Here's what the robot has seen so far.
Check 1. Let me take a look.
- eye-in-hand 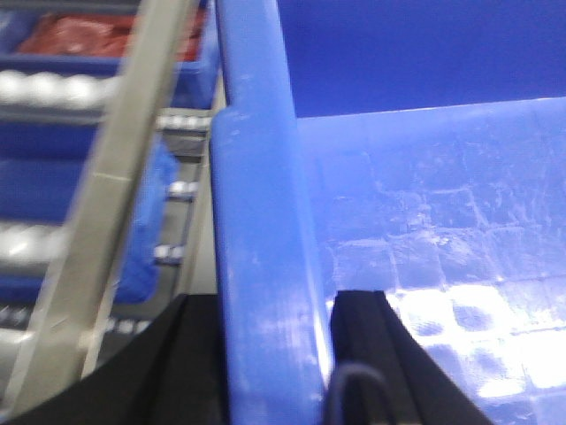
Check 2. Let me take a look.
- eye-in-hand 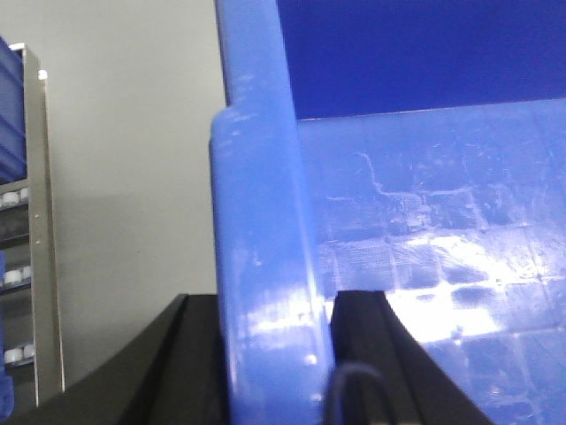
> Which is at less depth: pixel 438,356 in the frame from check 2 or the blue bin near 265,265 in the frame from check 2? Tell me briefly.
The blue bin near 265,265 in the frame from check 2 is closest.
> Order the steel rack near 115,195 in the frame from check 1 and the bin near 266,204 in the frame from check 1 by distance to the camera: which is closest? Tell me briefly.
The bin, I think.
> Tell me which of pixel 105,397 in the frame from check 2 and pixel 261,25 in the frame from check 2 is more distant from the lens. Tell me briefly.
Pixel 261,25 in the frame from check 2 is the more distant one.
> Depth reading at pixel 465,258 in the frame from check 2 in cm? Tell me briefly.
27.1 cm from the camera.
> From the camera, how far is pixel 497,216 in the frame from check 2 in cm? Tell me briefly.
Around 28.7 cm.
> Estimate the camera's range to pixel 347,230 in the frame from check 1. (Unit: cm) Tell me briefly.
It's roughly 27.9 cm from the lens.
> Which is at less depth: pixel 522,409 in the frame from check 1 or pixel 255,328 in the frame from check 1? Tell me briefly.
pixel 255,328 in the frame from check 1
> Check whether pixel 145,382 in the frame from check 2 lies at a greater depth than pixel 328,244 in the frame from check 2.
no
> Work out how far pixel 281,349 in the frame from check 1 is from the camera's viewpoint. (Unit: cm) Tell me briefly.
Close to 8.2 cm.
